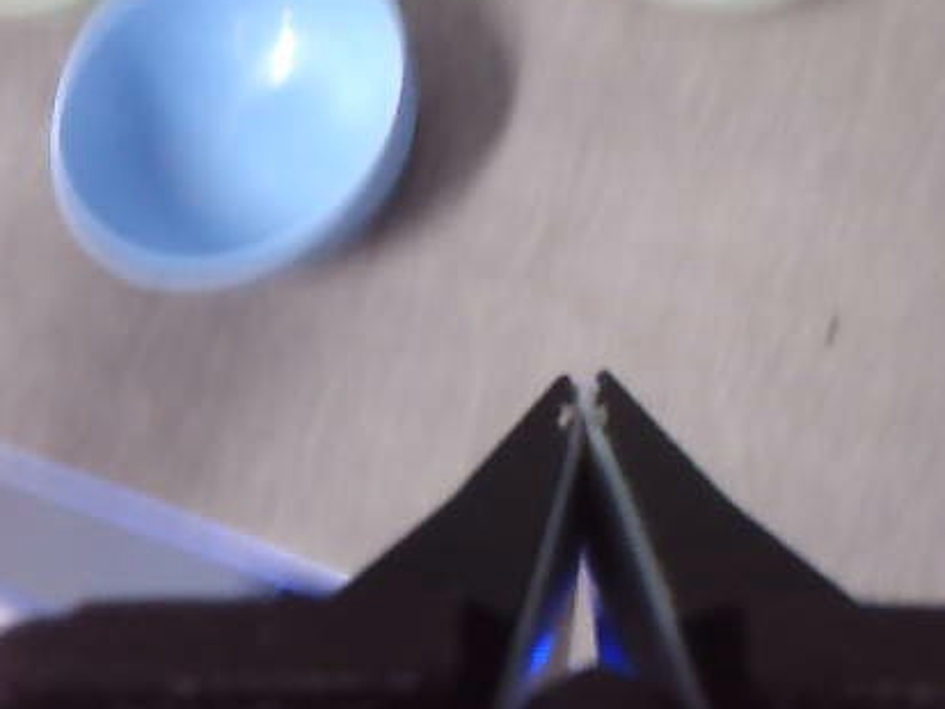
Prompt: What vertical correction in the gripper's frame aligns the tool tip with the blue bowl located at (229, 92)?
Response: 3.9 cm down

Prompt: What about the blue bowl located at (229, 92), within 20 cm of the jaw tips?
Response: no

